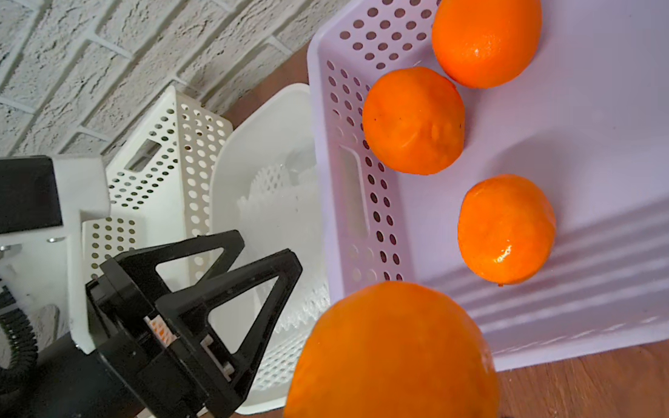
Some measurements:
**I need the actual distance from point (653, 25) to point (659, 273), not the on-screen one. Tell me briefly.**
distance from point (653, 25) to point (659, 273) is roughly 0.141 meters

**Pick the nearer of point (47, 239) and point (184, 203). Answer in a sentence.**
Between point (184, 203) and point (47, 239), the nearer to the camera turns out to be point (47, 239).

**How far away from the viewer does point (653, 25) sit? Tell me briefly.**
Judging by eye, point (653, 25) is 0.223 meters from the camera.

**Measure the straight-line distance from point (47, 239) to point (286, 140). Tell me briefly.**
The straight-line distance between point (47, 239) and point (286, 140) is 0.227 meters.

